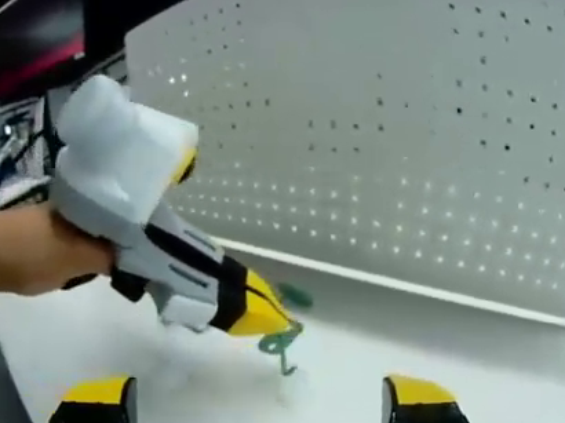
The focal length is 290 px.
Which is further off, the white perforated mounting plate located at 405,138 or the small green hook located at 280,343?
white perforated mounting plate

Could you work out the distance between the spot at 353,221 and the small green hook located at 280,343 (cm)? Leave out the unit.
16.3

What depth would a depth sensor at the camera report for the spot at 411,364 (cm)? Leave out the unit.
21.5

